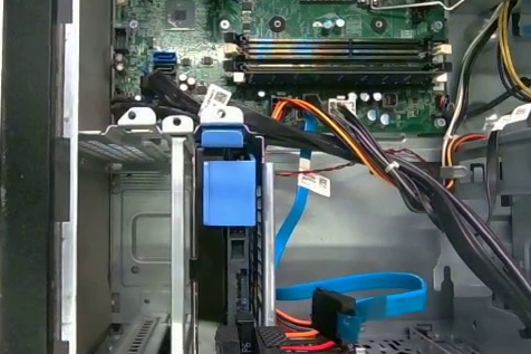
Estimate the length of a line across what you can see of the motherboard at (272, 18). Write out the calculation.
Physical span ≈ 24.5 cm
Edges: (115, 18), (444, 18)
Apparent span = 444 - 115 = 329 px
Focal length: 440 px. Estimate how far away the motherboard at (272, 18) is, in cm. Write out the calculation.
Distance from the camera = focal length × physical span / apparent span = 440 × 24.5 / 329 = 32.8 cm
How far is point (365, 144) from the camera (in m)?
0.270
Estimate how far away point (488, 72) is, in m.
0.334
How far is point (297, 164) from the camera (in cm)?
28.7
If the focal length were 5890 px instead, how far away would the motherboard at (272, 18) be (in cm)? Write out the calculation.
Distance from the camera = focal length × physical span / apparent span = 5890 × 24.5 / 329 = 438.6 cm
